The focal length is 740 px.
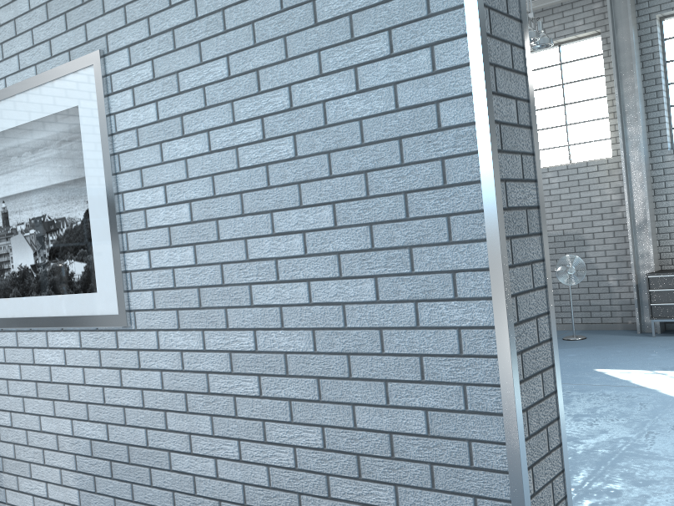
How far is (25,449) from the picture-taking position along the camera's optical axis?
3.18 metres

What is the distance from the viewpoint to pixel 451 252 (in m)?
1.89

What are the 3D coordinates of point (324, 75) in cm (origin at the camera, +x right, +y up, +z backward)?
(-4, 50, -209)

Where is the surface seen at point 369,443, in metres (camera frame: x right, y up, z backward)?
(0.09, -0.53, -2.08)

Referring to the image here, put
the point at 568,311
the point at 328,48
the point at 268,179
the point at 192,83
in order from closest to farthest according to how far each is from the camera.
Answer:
1. the point at 328,48
2. the point at 268,179
3. the point at 192,83
4. the point at 568,311

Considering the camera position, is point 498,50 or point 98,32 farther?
point 98,32

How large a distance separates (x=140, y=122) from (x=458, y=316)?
1.36 metres

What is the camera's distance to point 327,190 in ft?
6.91

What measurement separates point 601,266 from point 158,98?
7.44m

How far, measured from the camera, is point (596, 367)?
6.71 meters

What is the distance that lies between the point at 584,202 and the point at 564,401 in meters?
4.00

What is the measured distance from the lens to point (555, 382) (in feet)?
6.67

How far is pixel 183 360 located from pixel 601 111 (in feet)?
25.3

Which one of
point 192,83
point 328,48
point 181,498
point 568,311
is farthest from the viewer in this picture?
point 568,311

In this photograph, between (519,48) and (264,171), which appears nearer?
(519,48)

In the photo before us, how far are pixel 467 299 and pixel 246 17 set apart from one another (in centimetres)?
109

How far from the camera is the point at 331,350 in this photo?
2138mm

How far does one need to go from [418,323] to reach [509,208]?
1.24ft

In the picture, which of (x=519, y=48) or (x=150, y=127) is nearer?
(x=519, y=48)

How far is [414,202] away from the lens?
6.38ft

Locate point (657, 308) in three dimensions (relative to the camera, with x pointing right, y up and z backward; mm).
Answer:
(3420, -593, -8066)

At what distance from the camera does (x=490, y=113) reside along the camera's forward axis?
181 cm

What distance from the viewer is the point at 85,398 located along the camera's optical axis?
2881 mm
